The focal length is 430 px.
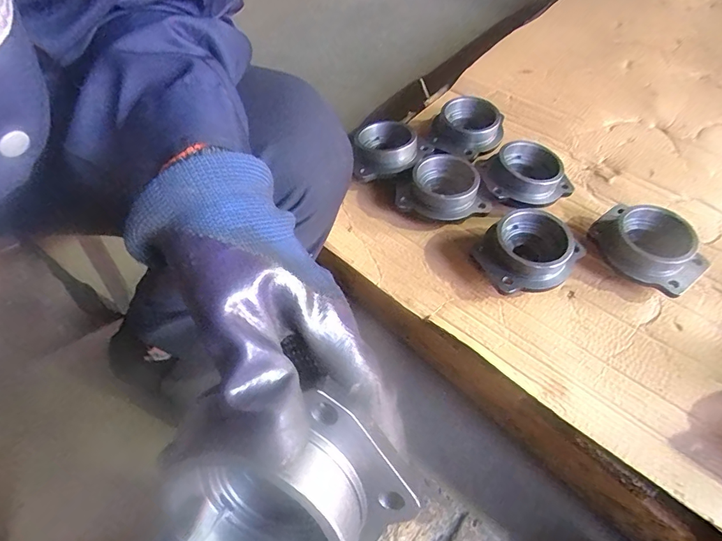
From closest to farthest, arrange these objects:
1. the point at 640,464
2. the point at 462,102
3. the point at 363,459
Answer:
1. the point at 363,459
2. the point at 640,464
3. the point at 462,102

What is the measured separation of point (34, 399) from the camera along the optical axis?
57.2 cm

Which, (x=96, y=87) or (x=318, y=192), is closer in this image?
(x=96, y=87)

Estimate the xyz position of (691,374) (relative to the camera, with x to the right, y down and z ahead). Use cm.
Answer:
(34.4, 10.8, 45.0)

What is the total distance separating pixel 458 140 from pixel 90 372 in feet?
2.000

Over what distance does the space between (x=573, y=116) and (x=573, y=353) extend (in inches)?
16.16

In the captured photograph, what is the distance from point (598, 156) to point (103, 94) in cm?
63.3

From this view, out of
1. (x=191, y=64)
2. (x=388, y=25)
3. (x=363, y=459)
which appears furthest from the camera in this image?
(x=388, y=25)

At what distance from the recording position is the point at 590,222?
1.915 feet

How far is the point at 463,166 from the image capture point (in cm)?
56.9

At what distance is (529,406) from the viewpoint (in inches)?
18.02

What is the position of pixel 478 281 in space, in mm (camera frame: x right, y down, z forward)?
(141, 13, 522)

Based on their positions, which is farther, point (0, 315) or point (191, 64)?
point (0, 315)

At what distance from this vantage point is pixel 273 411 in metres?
0.153

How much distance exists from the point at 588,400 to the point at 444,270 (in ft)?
0.678

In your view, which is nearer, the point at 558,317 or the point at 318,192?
the point at 318,192

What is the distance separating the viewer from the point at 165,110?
0.204 meters

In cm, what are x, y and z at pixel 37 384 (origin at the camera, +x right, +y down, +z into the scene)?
(-43.1, 15.2, 57.6)

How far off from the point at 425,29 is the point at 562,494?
100.3 centimetres

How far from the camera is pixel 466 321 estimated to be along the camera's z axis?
49.1 cm

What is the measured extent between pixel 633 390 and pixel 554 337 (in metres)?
0.089

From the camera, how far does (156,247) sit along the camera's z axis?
18.3 cm

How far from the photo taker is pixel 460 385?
1.779ft
